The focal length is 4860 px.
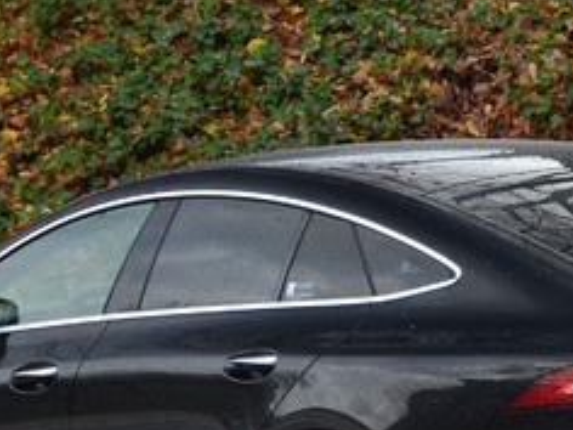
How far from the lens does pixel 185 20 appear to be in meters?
37.6

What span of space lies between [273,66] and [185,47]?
167 centimetres

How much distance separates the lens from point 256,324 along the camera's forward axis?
13978 mm

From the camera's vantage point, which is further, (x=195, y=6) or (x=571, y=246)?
(x=195, y=6)

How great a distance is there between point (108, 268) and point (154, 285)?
515mm

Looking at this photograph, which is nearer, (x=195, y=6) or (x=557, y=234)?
(x=557, y=234)

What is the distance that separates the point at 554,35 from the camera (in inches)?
1321

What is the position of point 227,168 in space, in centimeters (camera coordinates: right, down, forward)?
(-18, -14, 1502)

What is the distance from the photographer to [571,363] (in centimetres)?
1217

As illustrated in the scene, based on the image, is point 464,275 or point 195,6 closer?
point 464,275

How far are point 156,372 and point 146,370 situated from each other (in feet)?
0.28

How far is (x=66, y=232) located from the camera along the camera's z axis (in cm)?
1592

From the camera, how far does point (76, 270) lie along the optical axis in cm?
1562

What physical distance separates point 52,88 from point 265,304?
23.7 m

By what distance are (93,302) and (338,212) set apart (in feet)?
4.61

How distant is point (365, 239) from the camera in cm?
1383

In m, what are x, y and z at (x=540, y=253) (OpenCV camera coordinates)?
(0.67, 0.10, 12.90)

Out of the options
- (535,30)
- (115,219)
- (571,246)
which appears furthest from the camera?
(535,30)

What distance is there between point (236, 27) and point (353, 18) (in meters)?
1.07

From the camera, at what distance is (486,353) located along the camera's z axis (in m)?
12.6

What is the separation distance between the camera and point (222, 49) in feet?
120

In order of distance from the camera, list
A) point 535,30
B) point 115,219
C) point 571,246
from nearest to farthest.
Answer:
1. point 571,246
2. point 115,219
3. point 535,30

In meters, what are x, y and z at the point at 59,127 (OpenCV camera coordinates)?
(-1.69, -0.65, 36.17)
